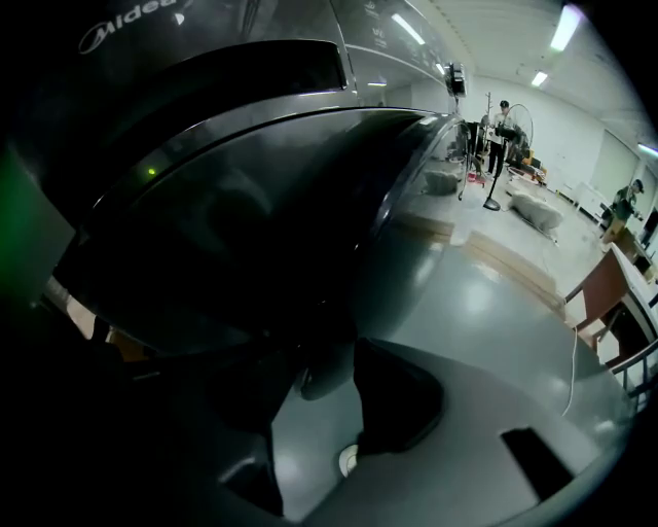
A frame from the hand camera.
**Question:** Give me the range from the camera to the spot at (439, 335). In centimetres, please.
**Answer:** Approximately 56.9 centimetres.

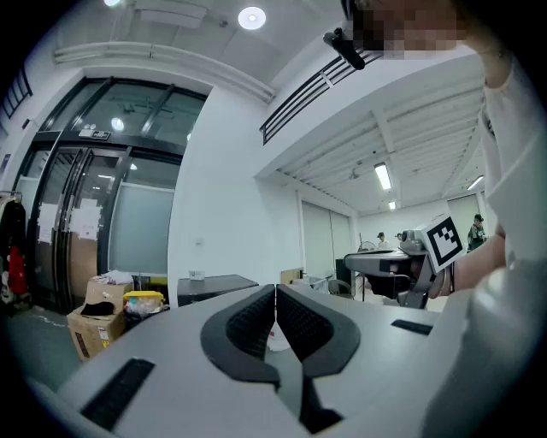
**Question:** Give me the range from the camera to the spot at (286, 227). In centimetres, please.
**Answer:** Approximately 253.5 centimetres.

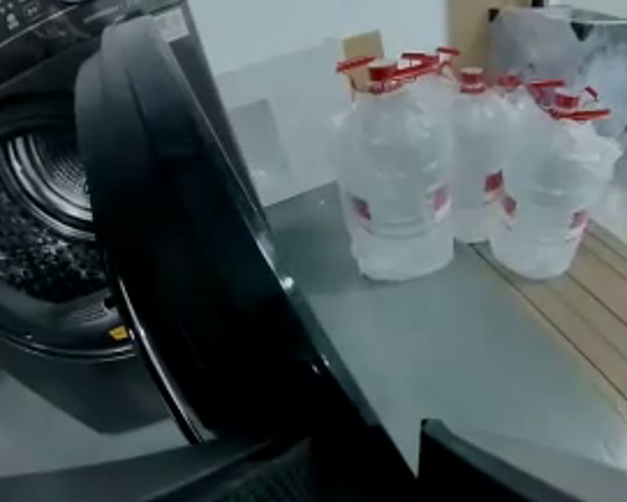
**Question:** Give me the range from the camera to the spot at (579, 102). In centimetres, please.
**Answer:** Approximately 63.4 centimetres.

